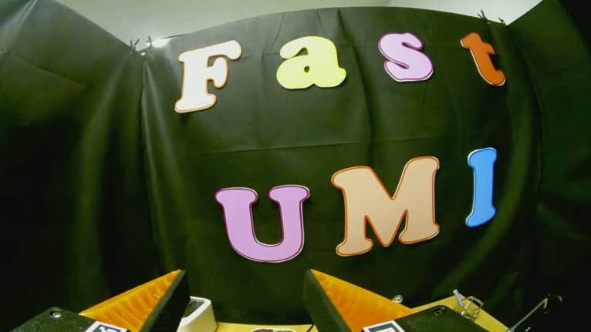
Prompt: What's the depth of pixel (309, 226) in this frame (mm)? Use a full sentence.
Response: Pixel (309, 226) has a depth from the camera of 743 mm.

Prompt: What distance separates pixel (45, 138) from the camera (mm)? Use a full sentence.
Response: The depth at pixel (45, 138) is 353 mm.

Prompt: Do you think pixel (170, 223) or pixel (69, 79) is closer to the camera? Use a full sentence.
Response: From the camera's viewpoint, the closer of pixel (170, 223) and pixel (69, 79) is pixel (69, 79).

Prompt: Can you tell how far pixel (403, 275) is from the camera (mm)? Use a full sentence.
Response: The distance from the camera to pixel (403, 275) is 698 mm.

Prompt: So how far away from us is pixel (238, 141) in this picture (mm)? Use a full sentence.
Response: Relative to the camera, pixel (238, 141) sits at a depth of 788 mm.

Prompt: Pixel (343, 246): less than 600 mm from camera? Yes or no?
Response: no

Prompt: If you stretched a string from pixel (170, 223) straight to pixel (69, 79), how long would it be (mm)? Use a full sentence.
Response: The direct distance between pixel (170, 223) and pixel (69, 79) works out to 665 mm.

